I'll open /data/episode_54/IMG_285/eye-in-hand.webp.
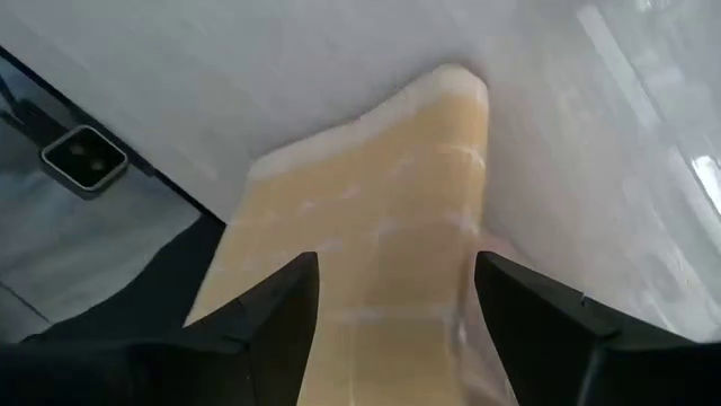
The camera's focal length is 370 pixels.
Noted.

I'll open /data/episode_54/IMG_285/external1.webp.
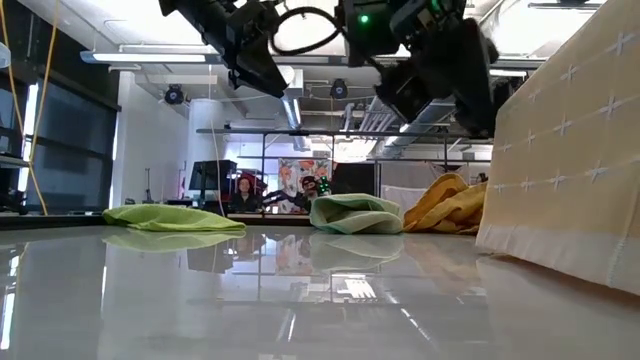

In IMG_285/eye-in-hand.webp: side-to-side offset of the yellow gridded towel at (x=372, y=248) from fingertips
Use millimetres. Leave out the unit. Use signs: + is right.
-9

